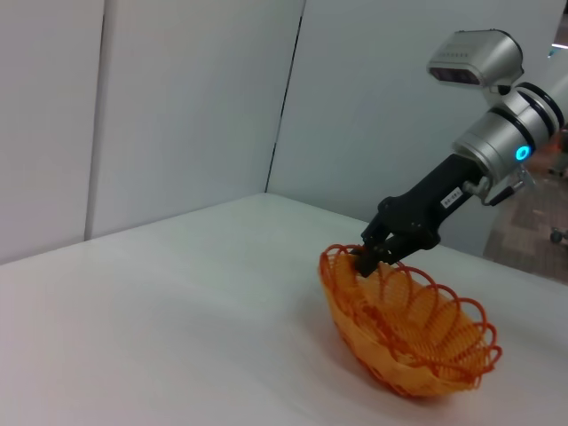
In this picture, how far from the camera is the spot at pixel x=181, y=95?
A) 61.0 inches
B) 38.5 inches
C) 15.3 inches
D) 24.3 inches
D
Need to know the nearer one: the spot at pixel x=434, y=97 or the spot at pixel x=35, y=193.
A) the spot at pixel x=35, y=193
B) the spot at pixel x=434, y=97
A
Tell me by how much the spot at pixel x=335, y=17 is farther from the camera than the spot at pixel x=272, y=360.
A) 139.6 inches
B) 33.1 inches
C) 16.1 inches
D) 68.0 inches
C
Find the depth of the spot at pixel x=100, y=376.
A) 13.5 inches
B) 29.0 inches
A
